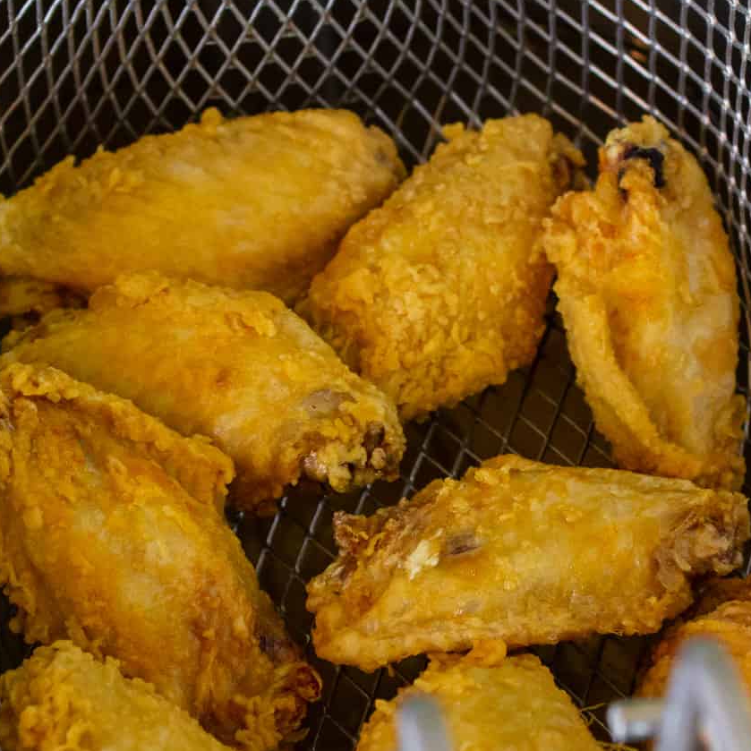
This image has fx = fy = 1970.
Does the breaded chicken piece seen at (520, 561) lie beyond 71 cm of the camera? No
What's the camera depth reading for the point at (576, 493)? About 41.1 cm from the camera.
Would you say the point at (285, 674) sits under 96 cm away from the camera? Yes
